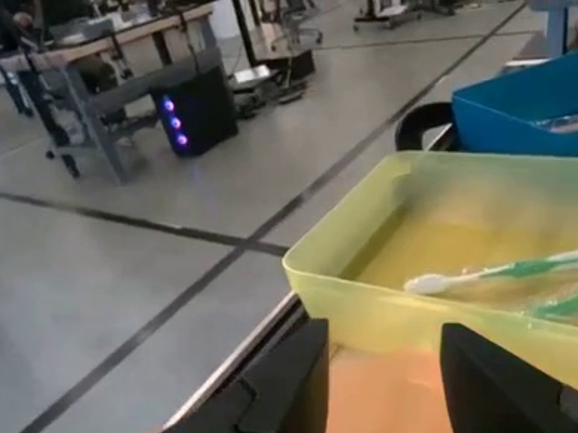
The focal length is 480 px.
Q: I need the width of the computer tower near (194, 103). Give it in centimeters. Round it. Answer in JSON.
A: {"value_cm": 55}
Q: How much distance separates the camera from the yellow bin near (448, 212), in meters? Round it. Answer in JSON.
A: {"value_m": 0.44}
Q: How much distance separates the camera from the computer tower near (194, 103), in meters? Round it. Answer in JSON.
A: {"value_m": 3.23}
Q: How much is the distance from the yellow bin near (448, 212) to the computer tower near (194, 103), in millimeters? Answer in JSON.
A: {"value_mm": 3180}
